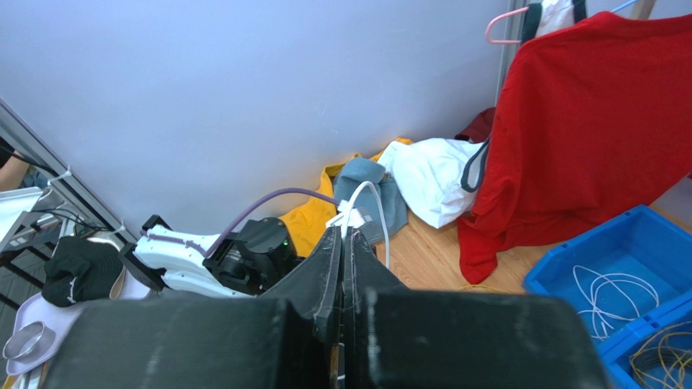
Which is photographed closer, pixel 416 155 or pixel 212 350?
pixel 212 350

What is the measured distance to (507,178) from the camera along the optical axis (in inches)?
21.33

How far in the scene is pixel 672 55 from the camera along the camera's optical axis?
0.434 meters

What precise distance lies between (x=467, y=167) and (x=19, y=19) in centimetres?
70.3

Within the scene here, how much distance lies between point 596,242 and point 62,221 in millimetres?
1362

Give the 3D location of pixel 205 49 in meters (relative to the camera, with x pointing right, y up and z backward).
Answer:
(-0.238, 0.251, -0.605)

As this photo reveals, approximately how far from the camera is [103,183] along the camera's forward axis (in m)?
0.670

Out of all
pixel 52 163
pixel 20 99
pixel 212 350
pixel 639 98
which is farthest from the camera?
pixel 52 163

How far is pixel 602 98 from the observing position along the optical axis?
18.57 inches

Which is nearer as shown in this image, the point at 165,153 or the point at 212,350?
the point at 212,350

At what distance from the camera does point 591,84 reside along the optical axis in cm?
45.7

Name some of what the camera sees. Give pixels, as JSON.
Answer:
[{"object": "white cable", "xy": [383, 216]}]

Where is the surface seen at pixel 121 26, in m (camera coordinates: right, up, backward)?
(-0.342, 0.260, -0.535)

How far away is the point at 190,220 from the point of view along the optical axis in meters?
0.803

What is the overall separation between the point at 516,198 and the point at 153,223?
0.626 metres

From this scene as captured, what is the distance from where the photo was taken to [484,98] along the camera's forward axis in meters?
0.960

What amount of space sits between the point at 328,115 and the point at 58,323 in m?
0.768

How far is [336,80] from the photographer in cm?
74.4
